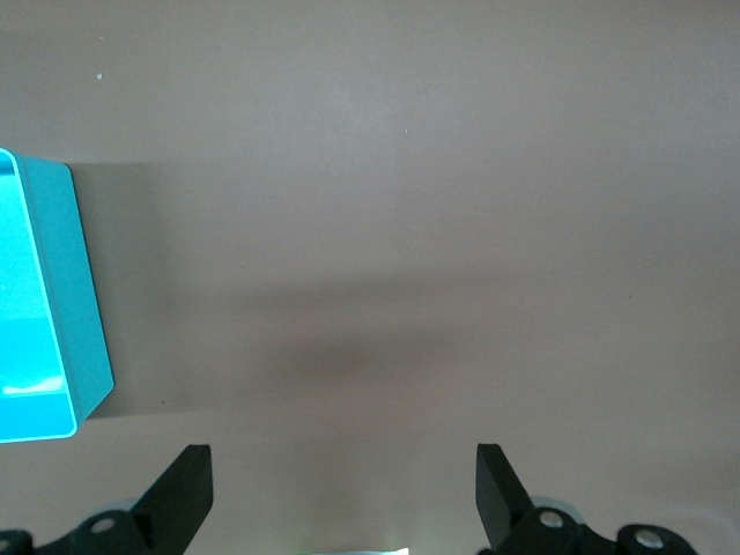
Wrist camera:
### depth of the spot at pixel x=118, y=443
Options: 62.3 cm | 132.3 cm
62.3 cm

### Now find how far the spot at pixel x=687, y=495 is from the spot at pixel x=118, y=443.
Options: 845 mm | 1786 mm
845 mm

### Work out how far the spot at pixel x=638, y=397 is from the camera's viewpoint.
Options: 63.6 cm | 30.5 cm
63.6 cm

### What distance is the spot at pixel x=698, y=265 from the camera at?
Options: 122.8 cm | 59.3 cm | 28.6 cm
59.3 cm

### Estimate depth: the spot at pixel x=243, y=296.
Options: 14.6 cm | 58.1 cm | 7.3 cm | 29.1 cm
58.1 cm

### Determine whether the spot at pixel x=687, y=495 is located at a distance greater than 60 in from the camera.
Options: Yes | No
No

